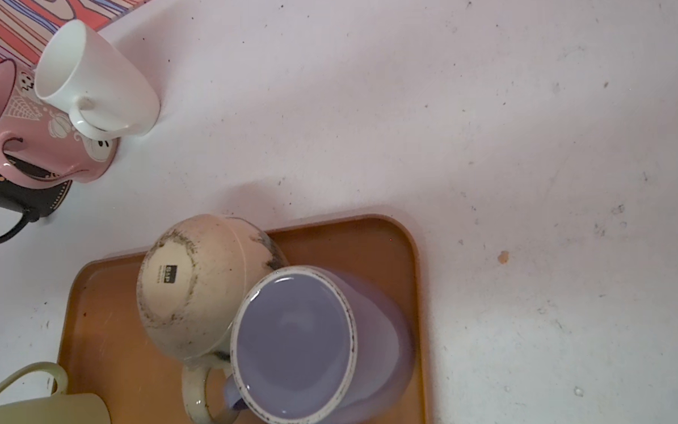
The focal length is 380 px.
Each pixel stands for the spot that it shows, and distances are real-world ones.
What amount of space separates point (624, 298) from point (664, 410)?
2.06 inches

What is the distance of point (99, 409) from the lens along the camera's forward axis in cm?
33.5

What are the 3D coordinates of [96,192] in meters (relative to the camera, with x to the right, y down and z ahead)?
(-0.304, -0.023, 0.457)

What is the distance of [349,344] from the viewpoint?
18.0 centimetres

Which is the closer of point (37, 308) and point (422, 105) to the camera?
point (422, 105)

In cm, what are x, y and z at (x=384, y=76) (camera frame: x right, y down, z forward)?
(3.6, -10.3, 32.5)

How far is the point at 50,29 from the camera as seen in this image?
0.616 meters

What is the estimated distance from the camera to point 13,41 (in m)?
0.639

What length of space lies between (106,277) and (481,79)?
1.331 feet

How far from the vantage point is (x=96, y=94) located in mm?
366

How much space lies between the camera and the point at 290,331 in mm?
196

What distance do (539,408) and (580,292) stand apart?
0.214ft

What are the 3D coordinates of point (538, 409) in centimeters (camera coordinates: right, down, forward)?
(11.0, 10.3, 21.5)

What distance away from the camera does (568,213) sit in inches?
9.43

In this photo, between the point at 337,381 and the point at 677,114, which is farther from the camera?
the point at 677,114

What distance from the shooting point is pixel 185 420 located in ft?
0.990

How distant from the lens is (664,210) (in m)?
0.222

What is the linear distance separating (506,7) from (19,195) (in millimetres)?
551

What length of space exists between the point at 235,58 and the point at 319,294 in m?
0.311

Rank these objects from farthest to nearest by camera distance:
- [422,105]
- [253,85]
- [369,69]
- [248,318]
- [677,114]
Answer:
[253,85], [369,69], [422,105], [677,114], [248,318]

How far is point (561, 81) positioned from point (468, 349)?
17.4 cm

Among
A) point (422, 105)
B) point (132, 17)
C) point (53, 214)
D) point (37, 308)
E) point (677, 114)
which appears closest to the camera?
point (677, 114)
